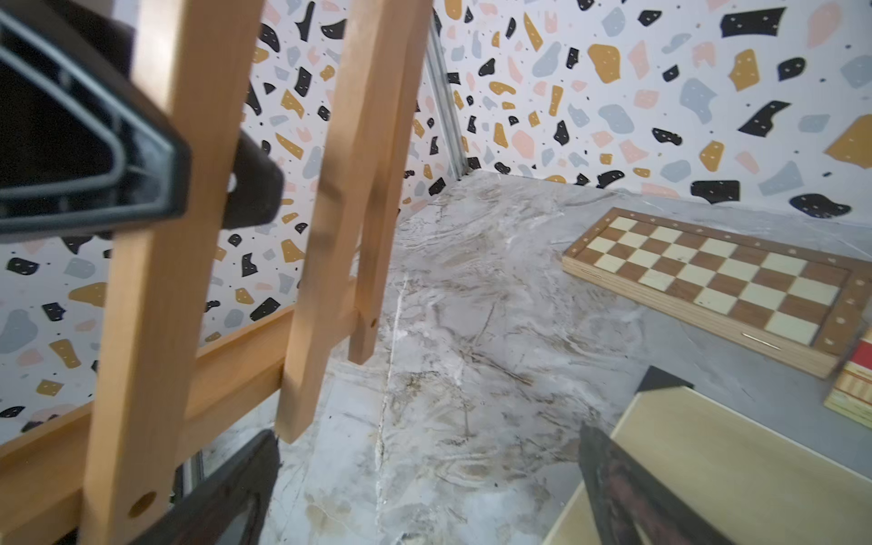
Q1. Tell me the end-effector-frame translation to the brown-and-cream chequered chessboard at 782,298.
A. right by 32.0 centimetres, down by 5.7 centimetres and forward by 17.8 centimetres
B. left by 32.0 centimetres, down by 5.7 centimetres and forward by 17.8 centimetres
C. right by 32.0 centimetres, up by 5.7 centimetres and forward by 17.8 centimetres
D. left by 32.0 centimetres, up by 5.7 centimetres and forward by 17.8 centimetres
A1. A

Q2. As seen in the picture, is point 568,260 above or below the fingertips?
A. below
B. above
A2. B

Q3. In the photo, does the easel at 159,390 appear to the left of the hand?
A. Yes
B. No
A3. A

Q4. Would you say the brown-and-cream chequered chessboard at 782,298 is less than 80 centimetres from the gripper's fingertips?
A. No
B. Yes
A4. B

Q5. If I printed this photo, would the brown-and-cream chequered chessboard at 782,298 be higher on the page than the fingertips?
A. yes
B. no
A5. A

